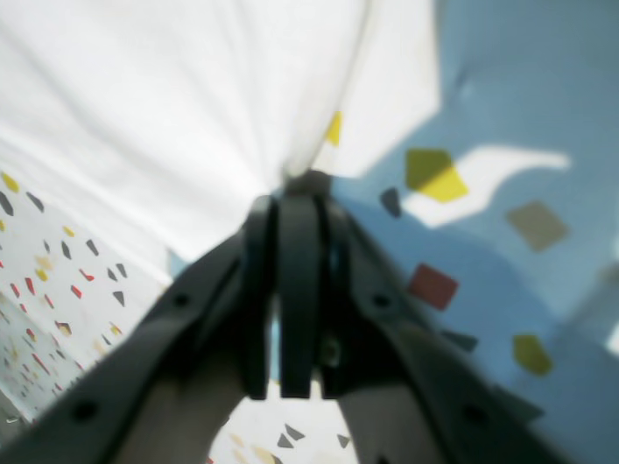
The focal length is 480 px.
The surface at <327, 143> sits 10.6 cm from the camera.
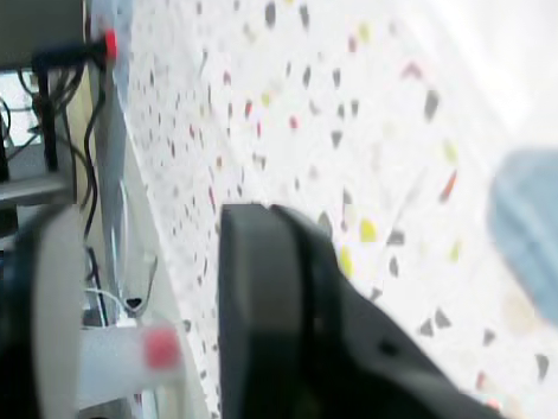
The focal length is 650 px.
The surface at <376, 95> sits 26.2 cm from the camera.
